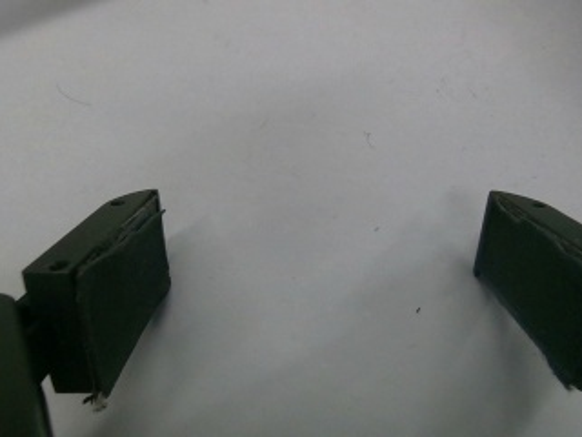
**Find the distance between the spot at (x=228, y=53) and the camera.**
13.8 cm

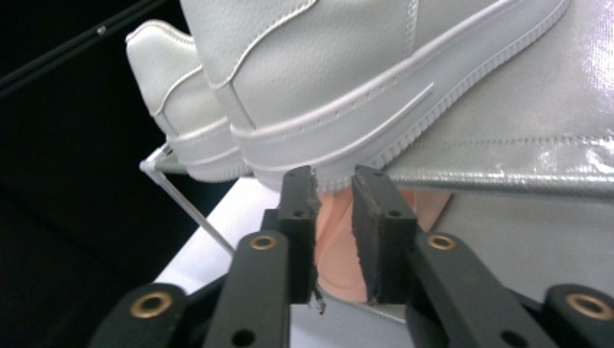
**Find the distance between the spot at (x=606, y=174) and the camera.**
9.4 cm

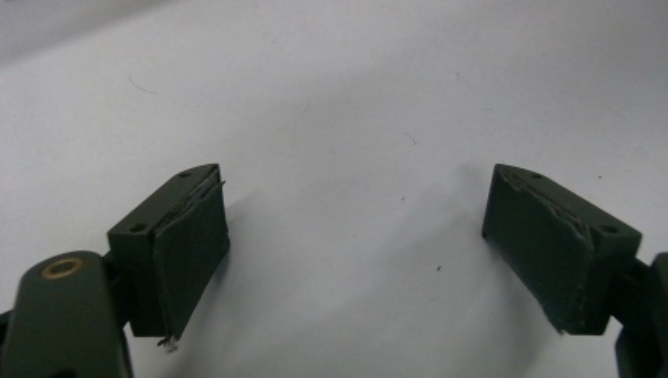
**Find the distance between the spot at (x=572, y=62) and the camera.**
13.9 cm

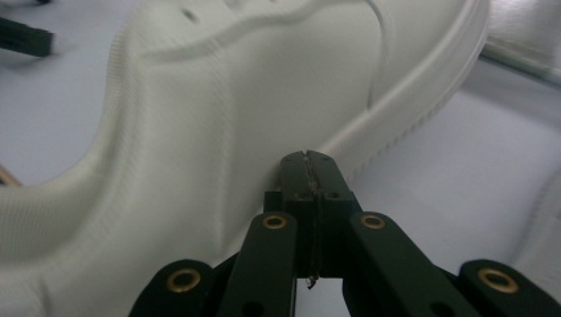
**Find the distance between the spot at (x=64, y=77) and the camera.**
24.0 cm

